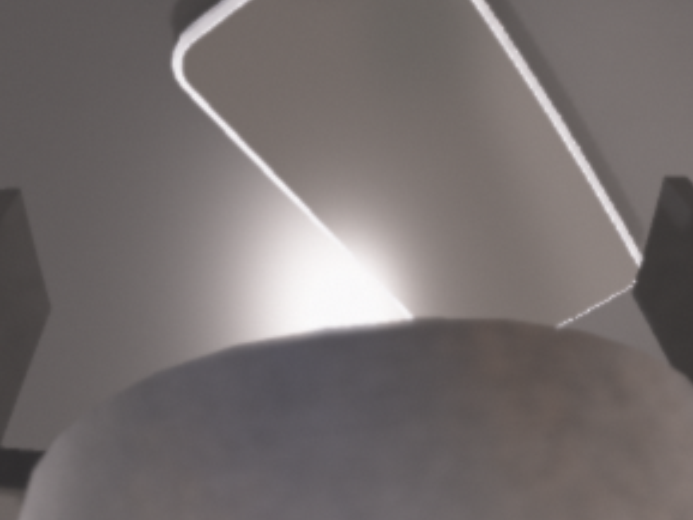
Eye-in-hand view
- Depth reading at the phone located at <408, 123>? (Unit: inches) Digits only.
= 6.7
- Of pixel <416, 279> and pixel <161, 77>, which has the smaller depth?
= pixel <161, 77>
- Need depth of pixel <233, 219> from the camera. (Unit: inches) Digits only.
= 7.8
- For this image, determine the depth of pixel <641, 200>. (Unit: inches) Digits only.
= 7.9
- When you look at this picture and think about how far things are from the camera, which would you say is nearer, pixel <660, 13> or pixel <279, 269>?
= pixel <660, 13>
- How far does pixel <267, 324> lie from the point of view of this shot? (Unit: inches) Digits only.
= 8.9
